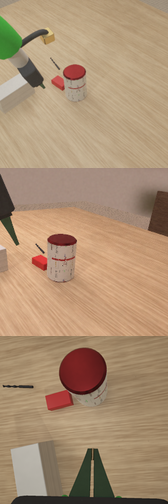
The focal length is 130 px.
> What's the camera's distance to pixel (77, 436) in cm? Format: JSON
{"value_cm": 29.6}
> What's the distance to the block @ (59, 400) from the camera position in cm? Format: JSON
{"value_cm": 28.8}
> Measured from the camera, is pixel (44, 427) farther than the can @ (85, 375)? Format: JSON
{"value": true}
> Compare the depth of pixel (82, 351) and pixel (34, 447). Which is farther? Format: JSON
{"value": "pixel (34, 447)"}
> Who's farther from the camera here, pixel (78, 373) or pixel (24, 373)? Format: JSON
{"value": "pixel (24, 373)"}
